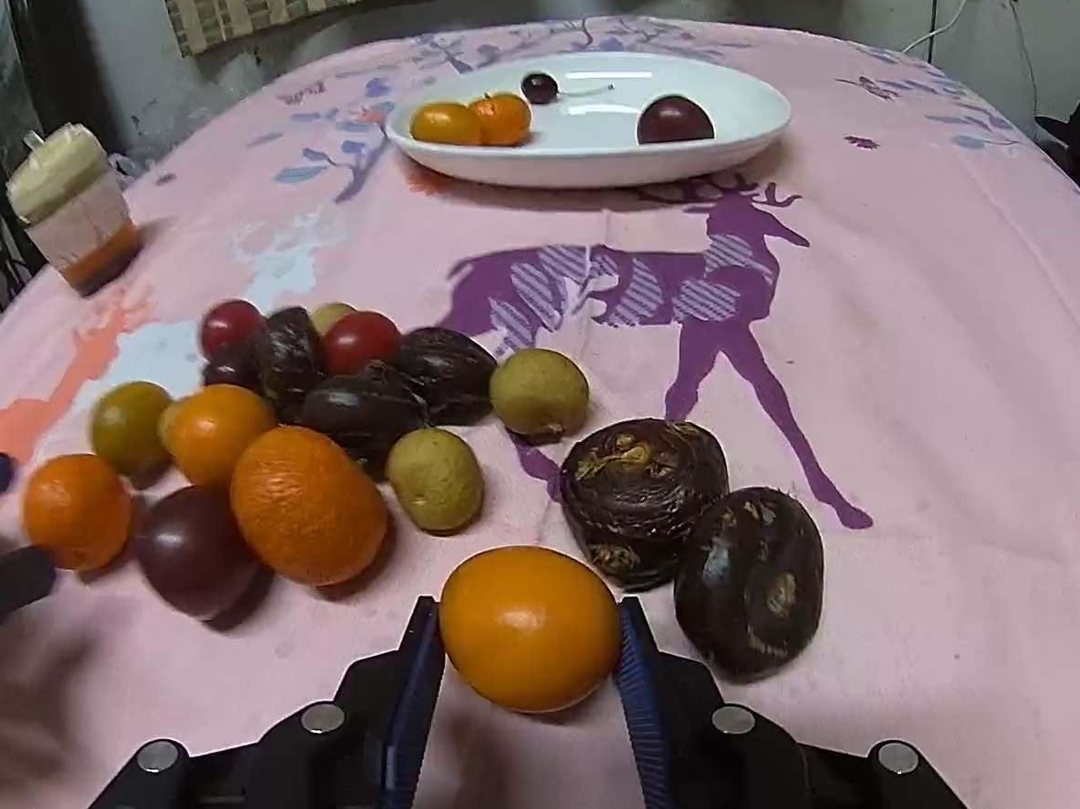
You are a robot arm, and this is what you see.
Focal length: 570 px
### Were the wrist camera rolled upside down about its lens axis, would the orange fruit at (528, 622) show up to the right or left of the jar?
left

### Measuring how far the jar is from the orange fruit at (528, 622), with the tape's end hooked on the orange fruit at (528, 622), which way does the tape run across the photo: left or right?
left

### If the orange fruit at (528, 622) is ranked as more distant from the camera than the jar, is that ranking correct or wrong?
wrong

